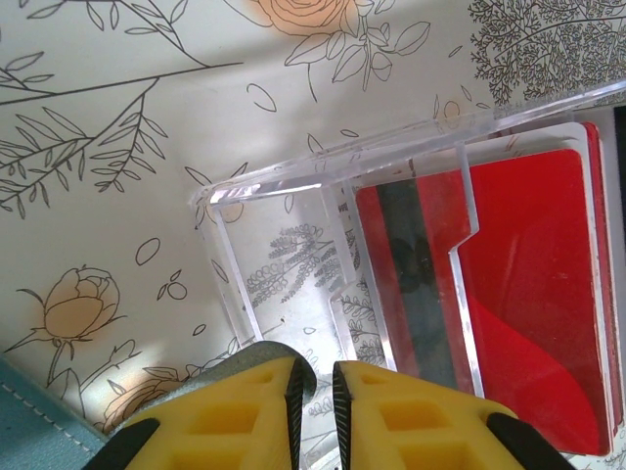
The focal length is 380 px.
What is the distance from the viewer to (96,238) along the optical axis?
97 millimetres

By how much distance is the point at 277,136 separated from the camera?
11.8 centimetres

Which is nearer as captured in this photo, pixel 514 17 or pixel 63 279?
pixel 63 279

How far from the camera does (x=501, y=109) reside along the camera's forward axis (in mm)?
167

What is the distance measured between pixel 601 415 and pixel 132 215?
0.450 ft

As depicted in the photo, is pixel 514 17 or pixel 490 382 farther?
pixel 514 17

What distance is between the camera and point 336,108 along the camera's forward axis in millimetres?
127

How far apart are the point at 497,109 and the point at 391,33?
6.3 centimetres

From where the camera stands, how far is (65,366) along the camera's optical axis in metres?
0.096

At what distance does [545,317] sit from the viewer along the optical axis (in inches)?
3.88

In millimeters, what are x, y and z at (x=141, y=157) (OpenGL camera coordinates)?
(-46, 21, -100)

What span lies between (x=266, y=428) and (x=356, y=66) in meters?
0.114

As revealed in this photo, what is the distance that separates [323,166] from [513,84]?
107 millimetres

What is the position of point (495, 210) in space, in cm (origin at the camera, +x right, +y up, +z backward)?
(4.4, 0.6, -9.3)

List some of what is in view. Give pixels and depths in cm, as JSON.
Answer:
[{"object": "holder", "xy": [20, 435], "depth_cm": 8.8}]

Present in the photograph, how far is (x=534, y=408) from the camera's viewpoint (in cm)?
10.8

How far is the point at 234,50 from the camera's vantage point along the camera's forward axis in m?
0.109

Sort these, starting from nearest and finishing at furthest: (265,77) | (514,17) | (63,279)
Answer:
(63,279)
(265,77)
(514,17)
